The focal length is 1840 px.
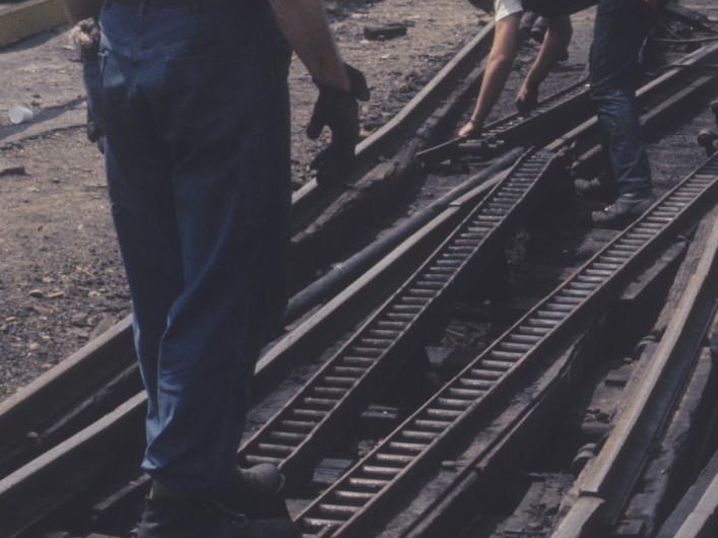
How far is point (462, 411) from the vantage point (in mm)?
5297

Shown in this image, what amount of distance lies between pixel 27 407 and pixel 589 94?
402cm

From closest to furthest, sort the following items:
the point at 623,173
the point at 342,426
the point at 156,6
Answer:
the point at 156,6 < the point at 342,426 < the point at 623,173

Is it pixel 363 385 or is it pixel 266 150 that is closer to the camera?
pixel 266 150

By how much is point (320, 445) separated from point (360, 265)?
1616mm

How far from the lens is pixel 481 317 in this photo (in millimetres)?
6534

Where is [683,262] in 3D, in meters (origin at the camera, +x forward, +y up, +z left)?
(6.71, 0.02, -1.19)

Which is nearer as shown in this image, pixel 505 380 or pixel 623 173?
pixel 505 380

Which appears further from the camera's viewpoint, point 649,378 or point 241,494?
point 649,378

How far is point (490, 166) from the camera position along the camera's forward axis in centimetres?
833

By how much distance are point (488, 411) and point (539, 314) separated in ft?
2.94

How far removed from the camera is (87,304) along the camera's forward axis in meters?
6.72

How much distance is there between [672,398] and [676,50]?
21.3ft

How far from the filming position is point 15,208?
7.80 metres

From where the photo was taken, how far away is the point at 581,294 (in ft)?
20.7

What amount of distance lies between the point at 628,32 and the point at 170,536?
429 centimetres

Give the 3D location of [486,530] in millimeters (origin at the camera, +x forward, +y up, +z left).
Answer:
(4783, -673, -331)

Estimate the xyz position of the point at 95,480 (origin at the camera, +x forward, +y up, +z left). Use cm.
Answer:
(499, -55, 69)

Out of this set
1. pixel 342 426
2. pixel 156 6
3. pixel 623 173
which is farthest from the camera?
pixel 623 173

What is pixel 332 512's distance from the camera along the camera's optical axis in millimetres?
4626

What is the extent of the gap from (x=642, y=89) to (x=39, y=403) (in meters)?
5.56

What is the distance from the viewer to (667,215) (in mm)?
7385

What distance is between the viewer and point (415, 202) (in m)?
8.01
